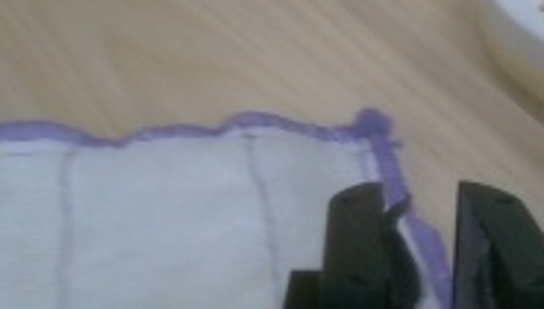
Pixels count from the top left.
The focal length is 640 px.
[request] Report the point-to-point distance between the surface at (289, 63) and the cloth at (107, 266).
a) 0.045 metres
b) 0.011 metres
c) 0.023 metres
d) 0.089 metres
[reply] d
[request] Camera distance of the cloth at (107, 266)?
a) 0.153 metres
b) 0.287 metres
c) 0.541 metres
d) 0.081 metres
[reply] a
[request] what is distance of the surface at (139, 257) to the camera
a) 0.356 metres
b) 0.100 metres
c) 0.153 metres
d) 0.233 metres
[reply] c
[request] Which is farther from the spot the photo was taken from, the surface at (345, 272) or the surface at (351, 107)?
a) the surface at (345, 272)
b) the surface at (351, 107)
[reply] b
